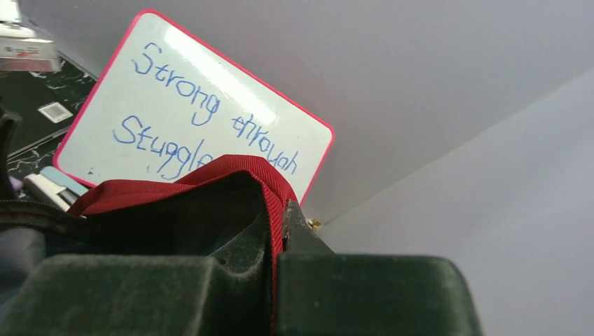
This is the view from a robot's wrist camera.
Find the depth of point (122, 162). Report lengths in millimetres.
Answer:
492 mm
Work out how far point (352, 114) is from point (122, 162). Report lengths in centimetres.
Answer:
44.3 cm
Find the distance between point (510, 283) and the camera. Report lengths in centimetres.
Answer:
40.4 cm
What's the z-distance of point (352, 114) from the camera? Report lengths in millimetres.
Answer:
643 mm
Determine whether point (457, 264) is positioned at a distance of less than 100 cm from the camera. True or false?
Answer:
true
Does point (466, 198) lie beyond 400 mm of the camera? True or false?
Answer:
true
